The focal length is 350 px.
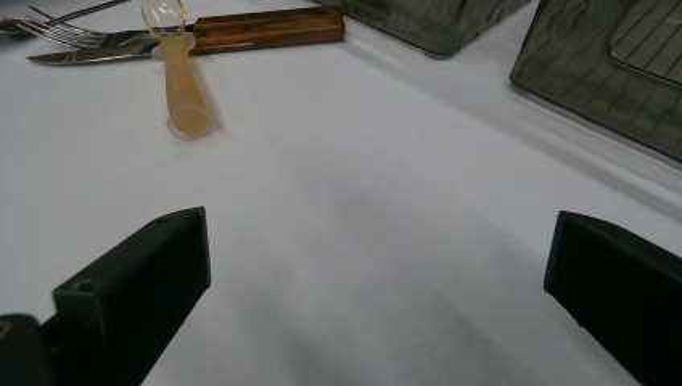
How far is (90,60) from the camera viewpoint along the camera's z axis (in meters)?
0.22

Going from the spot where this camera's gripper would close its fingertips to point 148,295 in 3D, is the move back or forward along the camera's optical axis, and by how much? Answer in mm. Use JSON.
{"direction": "back", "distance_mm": 49}

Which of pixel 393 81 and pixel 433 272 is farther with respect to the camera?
pixel 393 81

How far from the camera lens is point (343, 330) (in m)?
0.12

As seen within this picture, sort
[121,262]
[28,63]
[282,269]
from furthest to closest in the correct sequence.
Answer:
[28,63], [282,269], [121,262]

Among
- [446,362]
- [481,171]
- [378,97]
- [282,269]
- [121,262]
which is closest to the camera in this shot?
[121,262]

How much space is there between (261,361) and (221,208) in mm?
66

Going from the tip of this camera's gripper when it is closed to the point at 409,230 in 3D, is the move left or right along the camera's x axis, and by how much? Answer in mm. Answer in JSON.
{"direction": "right", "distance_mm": 19}

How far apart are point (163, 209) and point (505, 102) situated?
0.18 metres

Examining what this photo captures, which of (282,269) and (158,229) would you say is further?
(282,269)

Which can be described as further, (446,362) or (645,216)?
(645,216)

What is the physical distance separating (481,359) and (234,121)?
155 millimetres

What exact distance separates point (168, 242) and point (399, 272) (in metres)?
0.08

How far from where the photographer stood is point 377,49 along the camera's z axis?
21.9cm

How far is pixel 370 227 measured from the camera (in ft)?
0.47

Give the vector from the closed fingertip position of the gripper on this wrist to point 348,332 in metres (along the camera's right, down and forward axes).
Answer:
(-0.006, 0.040, 0.005)

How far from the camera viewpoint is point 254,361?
113 millimetres

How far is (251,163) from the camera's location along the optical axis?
16.6cm

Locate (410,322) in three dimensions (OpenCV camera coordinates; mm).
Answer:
(24, 44, 118)

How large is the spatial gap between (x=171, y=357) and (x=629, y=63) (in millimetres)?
210

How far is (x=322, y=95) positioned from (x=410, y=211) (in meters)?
0.09

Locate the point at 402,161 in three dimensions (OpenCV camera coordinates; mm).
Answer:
(29, -15, 162)

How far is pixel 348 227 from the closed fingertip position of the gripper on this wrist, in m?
0.03

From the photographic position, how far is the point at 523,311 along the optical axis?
118 mm

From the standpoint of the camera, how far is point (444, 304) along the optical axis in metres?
0.12

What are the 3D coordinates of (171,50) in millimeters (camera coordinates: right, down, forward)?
(-99, -83, 203)

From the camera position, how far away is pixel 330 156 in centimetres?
16.6
